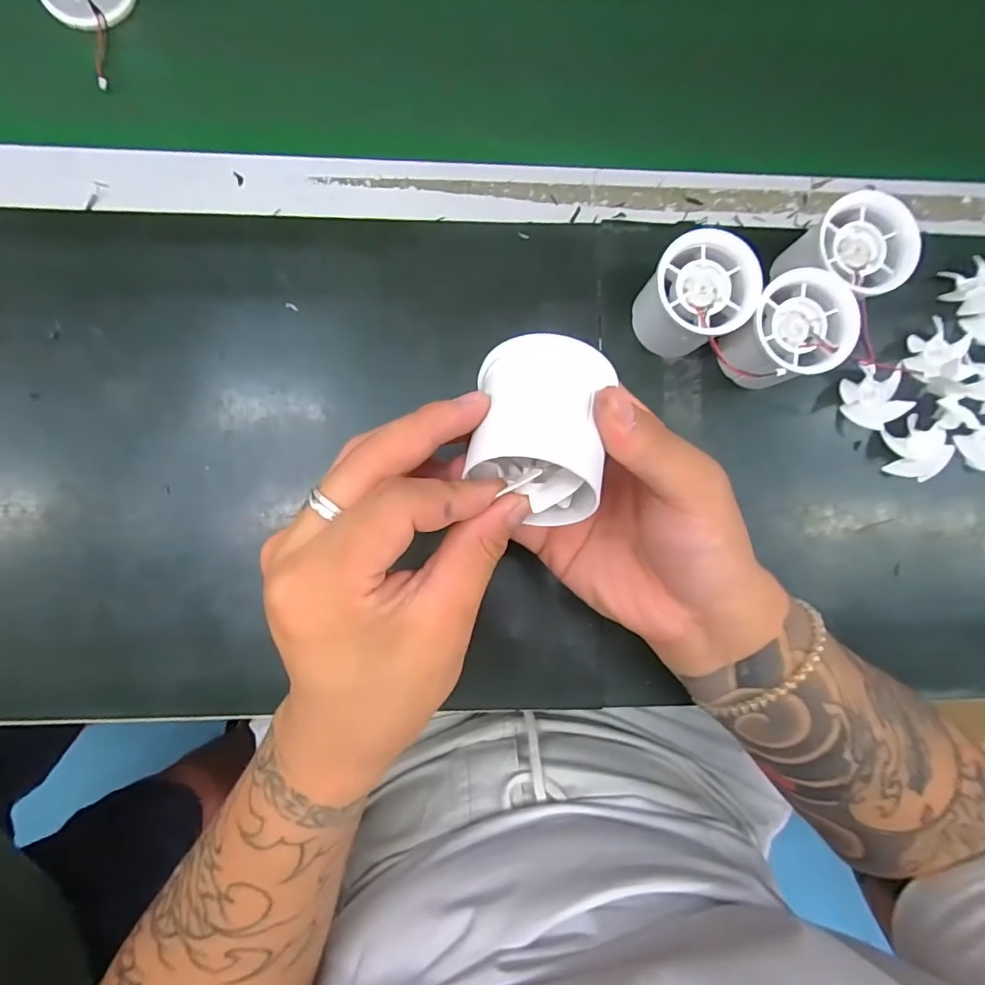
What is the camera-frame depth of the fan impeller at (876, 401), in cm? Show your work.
Opposite edges: (840, 406), (915, 406)
Physical size parallel to the image plane ≈ 4.7 cm
Apparent size = 915 - 840 = 75 px
Focal length ≈ 510 px
Depth = focal length · physical size / apparent size = 510 · 4.7 / 75 = 32.0 cm
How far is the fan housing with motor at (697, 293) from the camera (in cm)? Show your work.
Opposite edges: (634, 299), (760, 299)
Physical size parallel to the image plane ≈ 7.3 cm
Apparent size = 760 - 634 = 126 px
Depth = focal length · physical size / apparent size = 510 · 7.3 / 126 = 29.5 cm
